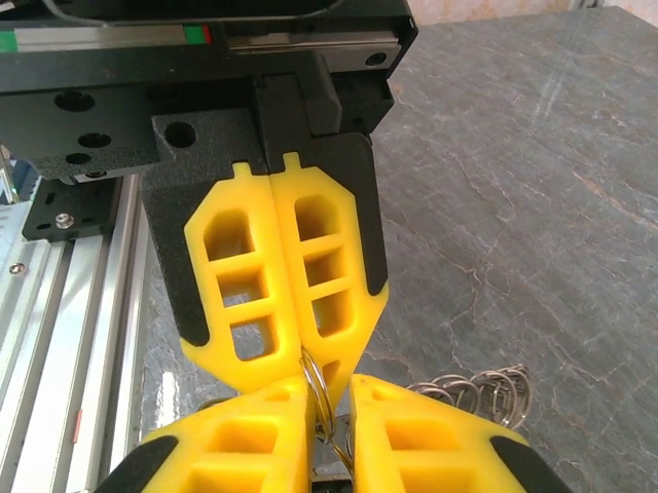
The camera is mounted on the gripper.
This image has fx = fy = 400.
Compute the depth of the spot at pixel <223, 422> in camera coordinates.
Answer: Roughly 70 mm.
Out of the spot at pixel <61, 323> and the spot at pixel <273, 101>, which is closer in?
Answer: The spot at pixel <273, 101>.
Give me the range from the camera to the spot at pixel <132, 263>.
Answer: Roughly 317 mm.
Which is more close to camera, the spot at pixel <202, 96> or the spot at pixel <629, 237>?
Answer: The spot at pixel <202, 96>.
Depth to the spot at pixel <134, 344>, please.
Answer: Roughly 271 mm.
In the actual world, the spot at pixel <202, 96> is how far from the spot at pixel <223, 422>?
Answer: Roughly 67 mm.
